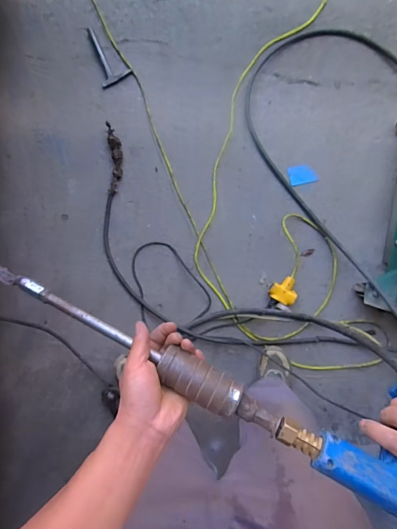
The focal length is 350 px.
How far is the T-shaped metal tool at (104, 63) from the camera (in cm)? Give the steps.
Opposite edges: (89, 27), (105, 89)
True size across the line of sight ~ 24.4 cm
Apparent size = sqrt((105 - 89)**2 + (89 - 27)**2) = 64 px
Distance from the camera = focal length * true size / apparent size = 350 * 24.4 / 64 = 133.4 cm
